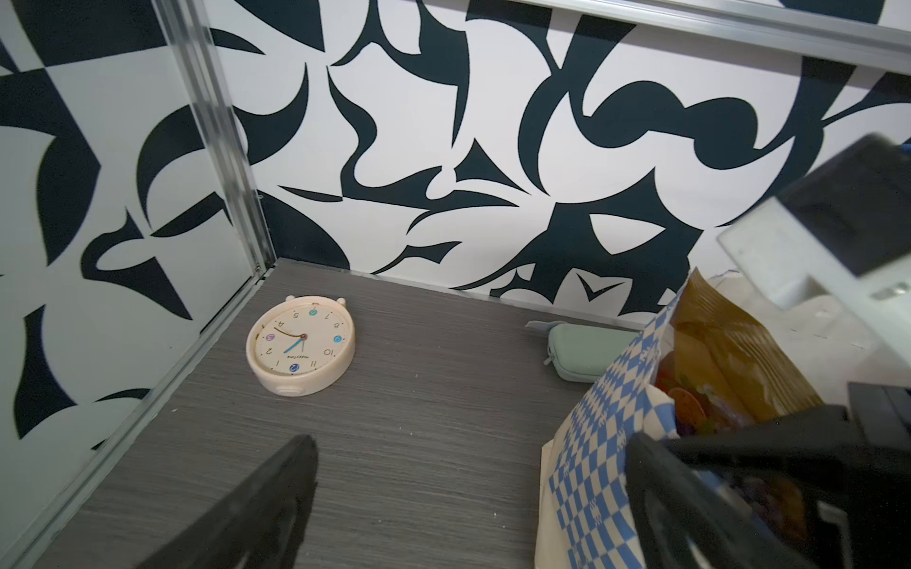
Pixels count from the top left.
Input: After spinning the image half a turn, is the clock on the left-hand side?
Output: No
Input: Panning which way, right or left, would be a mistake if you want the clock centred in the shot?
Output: Right
